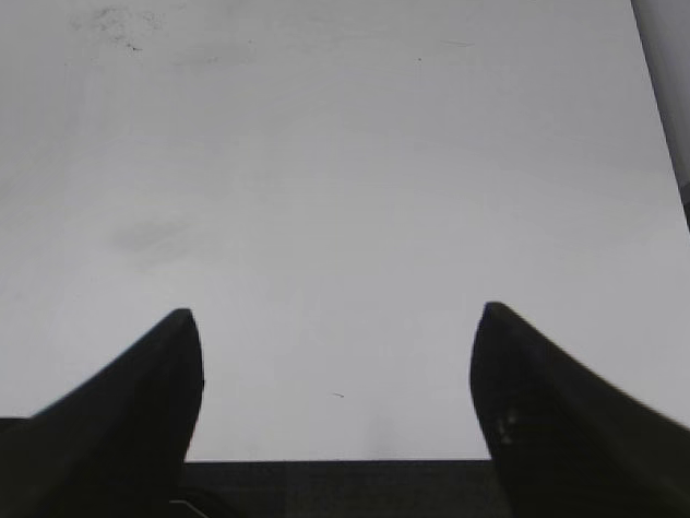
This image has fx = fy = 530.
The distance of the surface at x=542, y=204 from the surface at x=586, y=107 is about 10.0 centimetres.
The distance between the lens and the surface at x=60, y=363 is 33.1 centimetres.
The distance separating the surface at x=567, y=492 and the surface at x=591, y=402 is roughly 1.3 centimetres.
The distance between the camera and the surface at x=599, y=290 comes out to 36.9 centimetres.
